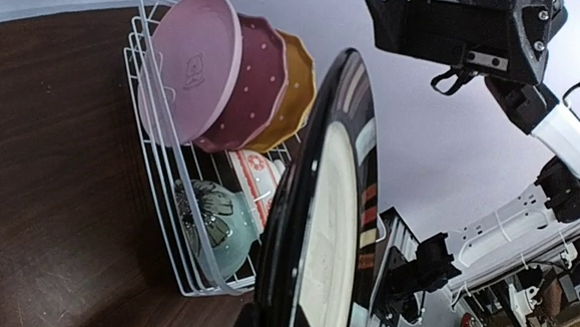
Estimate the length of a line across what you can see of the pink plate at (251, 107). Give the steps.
Actual size ≈ 16.2 cm
Edge pixels: (229, 150), (272, 27)
Size in the image = √((272 - 229)² + (150 - 27)²) = 130 px
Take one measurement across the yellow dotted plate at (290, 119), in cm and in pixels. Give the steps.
Actual size ≈ 14.9 cm
Edge pixels: (273, 147), (303, 43)
Size in the image = √((303 - 273)² + (147 - 43)²) = 108 px
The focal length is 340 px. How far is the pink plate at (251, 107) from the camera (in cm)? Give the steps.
Distance = focal length · actual size / size in the image = 340 · 16.2 / 130 = 42.4 cm
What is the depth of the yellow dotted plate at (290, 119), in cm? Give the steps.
Distance = focal length · actual size / size in the image = 340 · 14.9 / 108 = 46.9 cm
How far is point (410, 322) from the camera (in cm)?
56.1
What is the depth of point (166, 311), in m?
0.32
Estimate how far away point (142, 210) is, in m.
0.37
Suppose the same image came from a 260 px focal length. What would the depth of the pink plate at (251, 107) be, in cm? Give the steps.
Distance = focal length · actual size / size in the image = 260 · 16.2 / 130 = 32.4 cm
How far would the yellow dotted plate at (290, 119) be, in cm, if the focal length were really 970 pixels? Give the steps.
Distance = focal length · actual size / size in the image = 970 · 14.9 / 108 = 133.8 cm
